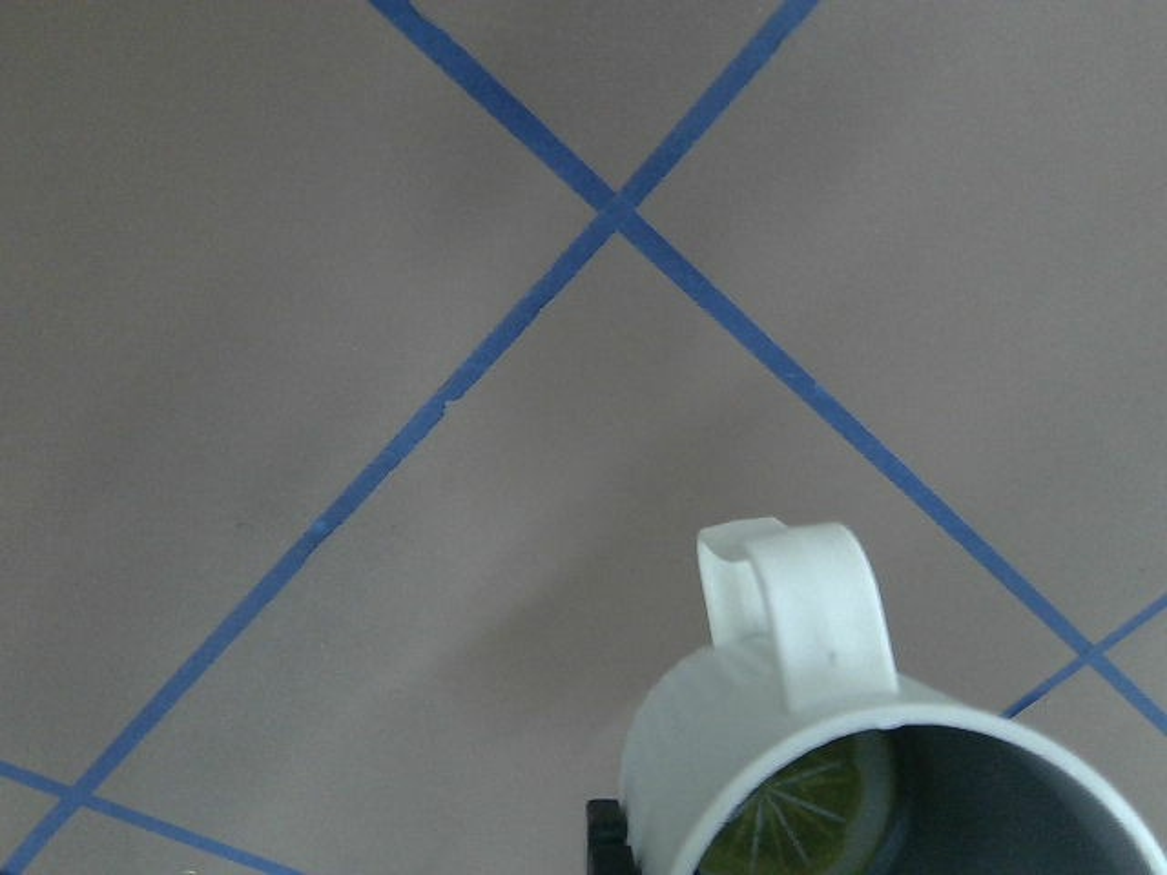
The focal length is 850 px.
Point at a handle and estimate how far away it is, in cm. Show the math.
Pixel: (799, 587)
Edges: (780, 524), (813, 703)
Size in pixels = sqrt((813 - 780)**2 + (703 - 524)**2) = 182 px
Actual size ~ 3.7 cm
Distance from the camera = focal length * actual size / size in pixels = 850 * 3.7 / 182 = 17.3 cm
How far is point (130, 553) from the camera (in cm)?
35.8
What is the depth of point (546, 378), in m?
0.35
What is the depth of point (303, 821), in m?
0.46
